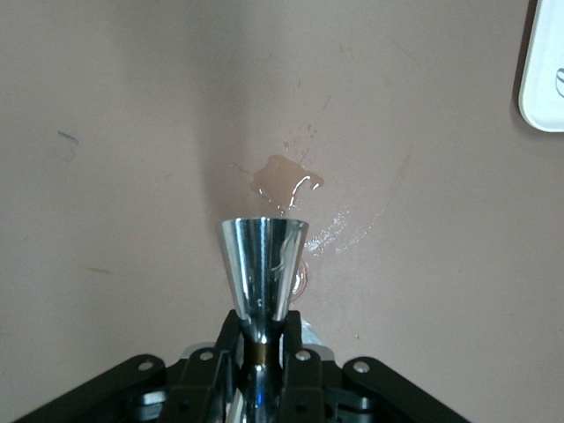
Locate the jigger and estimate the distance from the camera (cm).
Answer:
(263, 262), 13.3 cm

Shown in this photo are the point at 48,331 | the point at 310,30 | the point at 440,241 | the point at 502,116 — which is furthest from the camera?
the point at 48,331

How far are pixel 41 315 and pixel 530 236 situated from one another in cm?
53.6

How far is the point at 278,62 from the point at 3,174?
0.29 meters

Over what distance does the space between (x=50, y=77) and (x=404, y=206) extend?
353 millimetres

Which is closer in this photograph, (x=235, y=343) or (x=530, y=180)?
(x=235, y=343)

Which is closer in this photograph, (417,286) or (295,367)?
(295,367)

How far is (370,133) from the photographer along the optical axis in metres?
0.32

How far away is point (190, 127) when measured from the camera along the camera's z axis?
1.047ft

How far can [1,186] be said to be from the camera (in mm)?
332

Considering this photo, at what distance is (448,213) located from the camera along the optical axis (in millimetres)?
347

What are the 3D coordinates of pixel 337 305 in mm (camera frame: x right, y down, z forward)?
(58, 99, 377)

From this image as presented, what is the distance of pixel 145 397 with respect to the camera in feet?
0.35

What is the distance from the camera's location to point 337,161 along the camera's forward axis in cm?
33.0

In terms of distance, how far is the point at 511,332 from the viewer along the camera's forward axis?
390 millimetres

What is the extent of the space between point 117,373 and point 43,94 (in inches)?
12.07

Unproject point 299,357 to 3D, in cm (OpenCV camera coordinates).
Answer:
(0.5, 4.9, 11.8)

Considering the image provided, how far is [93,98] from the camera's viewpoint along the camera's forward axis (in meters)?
0.31

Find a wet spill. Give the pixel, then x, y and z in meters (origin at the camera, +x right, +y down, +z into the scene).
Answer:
(286,180), at (0.002, -0.034, 0.335)
